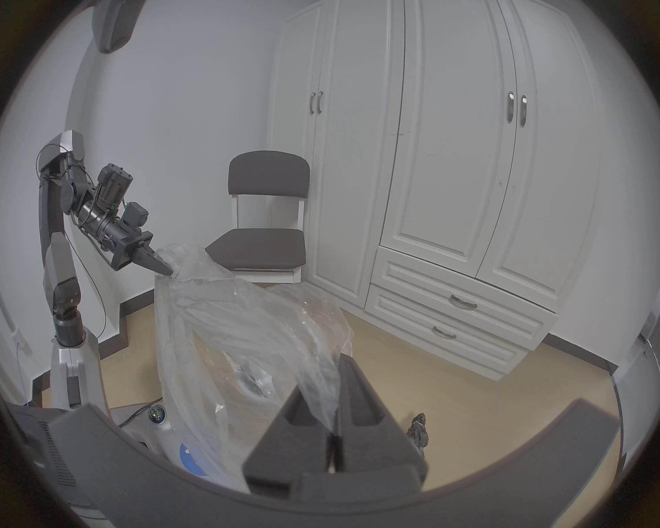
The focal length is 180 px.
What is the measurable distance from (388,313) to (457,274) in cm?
37.2

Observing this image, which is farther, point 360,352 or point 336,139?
point 360,352

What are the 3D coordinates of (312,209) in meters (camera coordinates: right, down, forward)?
(-0.089, -0.284, 0.892)

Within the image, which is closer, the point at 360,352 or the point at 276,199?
the point at 360,352

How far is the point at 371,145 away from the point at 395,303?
68.0cm

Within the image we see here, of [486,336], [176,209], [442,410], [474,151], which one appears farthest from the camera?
[176,209]

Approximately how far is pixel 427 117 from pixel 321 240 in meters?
0.712

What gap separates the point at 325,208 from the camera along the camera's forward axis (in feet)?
2.759

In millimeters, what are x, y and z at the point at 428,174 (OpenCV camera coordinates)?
(341, -310, 528)

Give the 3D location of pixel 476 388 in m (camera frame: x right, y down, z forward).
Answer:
(0.661, 0.559, 0.558)

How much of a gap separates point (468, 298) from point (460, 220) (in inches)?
11.35

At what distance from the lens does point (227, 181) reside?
1.010m

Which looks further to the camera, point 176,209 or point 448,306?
point 176,209

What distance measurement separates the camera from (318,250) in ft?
3.167

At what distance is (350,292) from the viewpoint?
0.930 meters

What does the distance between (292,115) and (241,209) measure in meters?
0.722

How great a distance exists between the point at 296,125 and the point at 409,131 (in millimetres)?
568

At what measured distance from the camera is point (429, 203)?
0.564 m

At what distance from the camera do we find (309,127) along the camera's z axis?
28.53 inches

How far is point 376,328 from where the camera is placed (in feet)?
2.971

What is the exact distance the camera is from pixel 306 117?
2.337 ft

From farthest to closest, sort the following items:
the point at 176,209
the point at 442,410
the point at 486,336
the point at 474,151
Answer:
the point at 176,209 > the point at 486,336 > the point at 442,410 > the point at 474,151

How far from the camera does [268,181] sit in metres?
0.753
